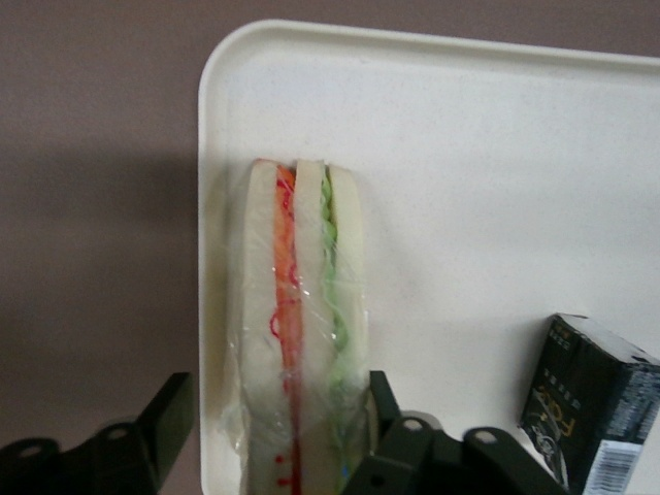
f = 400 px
1. What depth does the camera see the sandwich at (300, 330) at? Give it in cm.
Estimated at 14.0 cm.
2. What's the distance to the spot at pixel (198, 314) from the camera position? Give it in cm.
Its depth is about 21.2 cm.
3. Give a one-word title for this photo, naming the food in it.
Sandwich
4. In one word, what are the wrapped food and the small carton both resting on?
Tray
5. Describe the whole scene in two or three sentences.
A wrapped sandwich with layers of white bread and red and green fillings lies on a pale, round-cornered tray, with a small dark box to its right. The tray rests on a plain brownish surface. Black gripper fingers reach in from the bottom of the view.
6. depth from camera for the tray at (495, 155)
Give it in cm.
Its depth is about 20.0 cm.
